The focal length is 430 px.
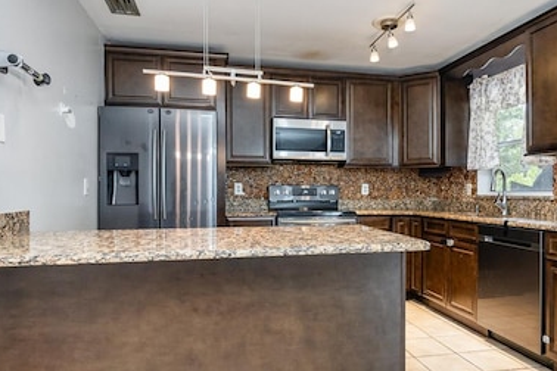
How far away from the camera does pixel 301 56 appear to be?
4211 mm

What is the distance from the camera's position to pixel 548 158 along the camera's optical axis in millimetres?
3304

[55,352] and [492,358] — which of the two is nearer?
[55,352]

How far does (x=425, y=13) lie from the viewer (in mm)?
3097

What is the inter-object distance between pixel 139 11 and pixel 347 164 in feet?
8.06

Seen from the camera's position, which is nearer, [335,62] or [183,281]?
[183,281]

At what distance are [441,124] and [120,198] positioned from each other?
10.3ft

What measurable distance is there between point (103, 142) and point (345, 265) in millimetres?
2499

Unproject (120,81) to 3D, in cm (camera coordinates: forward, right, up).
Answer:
(379, -134, 89)

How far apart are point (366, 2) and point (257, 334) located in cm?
234

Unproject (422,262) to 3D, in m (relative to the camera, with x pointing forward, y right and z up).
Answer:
(4.14, 1.45, -0.77)

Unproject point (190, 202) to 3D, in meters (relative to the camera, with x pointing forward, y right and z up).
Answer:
(3.57, -0.71, -0.14)

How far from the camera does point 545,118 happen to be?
2894 millimetres

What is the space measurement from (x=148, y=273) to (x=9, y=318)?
1.58 feet

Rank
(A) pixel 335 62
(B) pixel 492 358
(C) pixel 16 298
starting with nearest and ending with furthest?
(C) pixel 16 298, (B) pixel 492 358, (A) pixel 335 62

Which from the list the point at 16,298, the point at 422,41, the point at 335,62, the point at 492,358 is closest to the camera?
the point at 16,298

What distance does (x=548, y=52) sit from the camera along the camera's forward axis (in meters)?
2.85

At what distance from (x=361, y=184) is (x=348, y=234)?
302 centimetres

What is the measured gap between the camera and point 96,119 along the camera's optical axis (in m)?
3.50

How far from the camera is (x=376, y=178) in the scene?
16.0 feet

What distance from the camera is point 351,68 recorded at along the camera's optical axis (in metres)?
4.59

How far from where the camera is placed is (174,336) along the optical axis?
165cm
